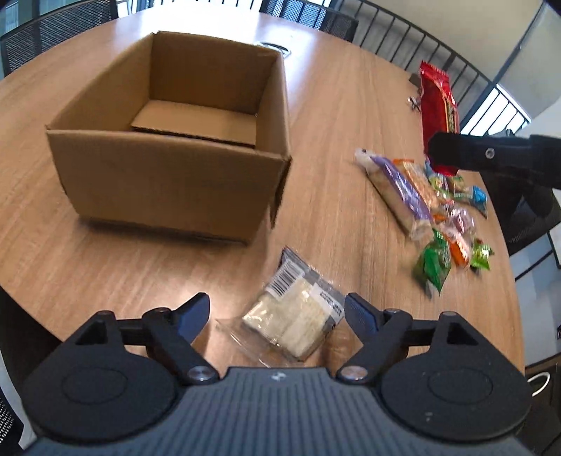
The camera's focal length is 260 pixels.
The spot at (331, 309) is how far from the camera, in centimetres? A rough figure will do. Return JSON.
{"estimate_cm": 20}
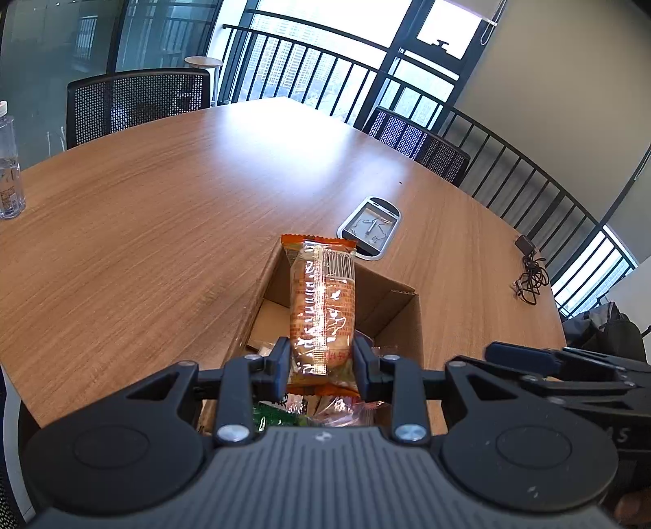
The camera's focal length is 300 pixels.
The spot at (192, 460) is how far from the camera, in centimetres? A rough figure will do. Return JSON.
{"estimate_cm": 5}
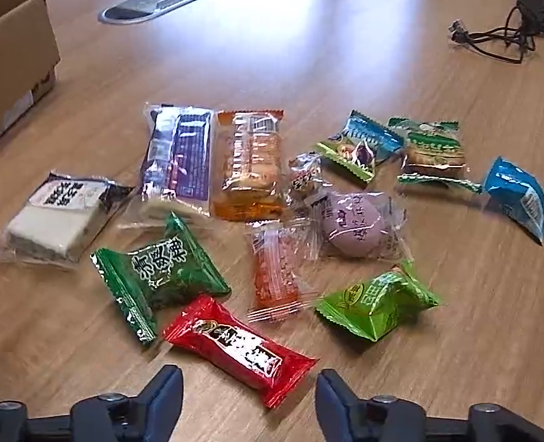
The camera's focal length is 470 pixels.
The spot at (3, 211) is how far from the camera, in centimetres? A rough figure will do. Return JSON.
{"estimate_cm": 30}
